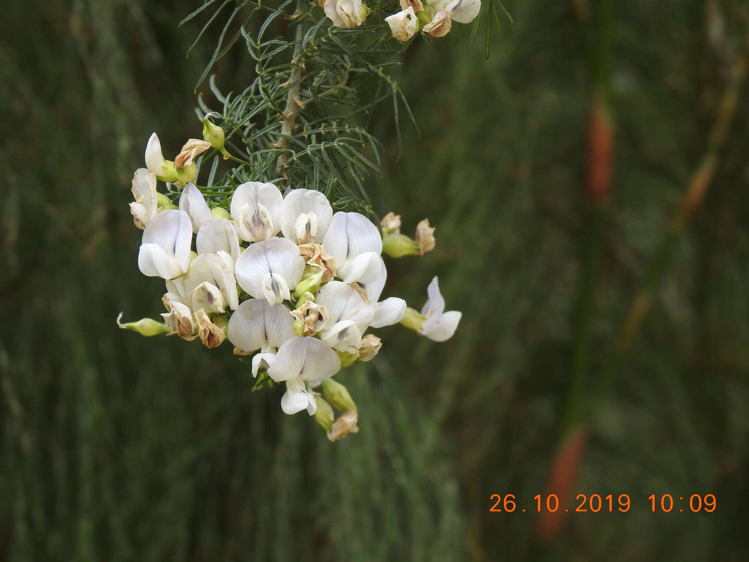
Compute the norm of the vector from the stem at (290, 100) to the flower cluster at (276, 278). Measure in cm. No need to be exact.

That's roughly 4 cm.

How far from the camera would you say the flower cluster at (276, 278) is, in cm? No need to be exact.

Its depth is about 18 cm.

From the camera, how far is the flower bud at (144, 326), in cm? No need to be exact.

It's roughly 20 cm from the lens.

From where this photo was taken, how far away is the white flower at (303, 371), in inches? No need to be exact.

Its depth is about 8 in.

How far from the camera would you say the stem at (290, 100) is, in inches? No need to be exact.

Around 8 in.

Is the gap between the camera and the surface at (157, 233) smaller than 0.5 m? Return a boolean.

True

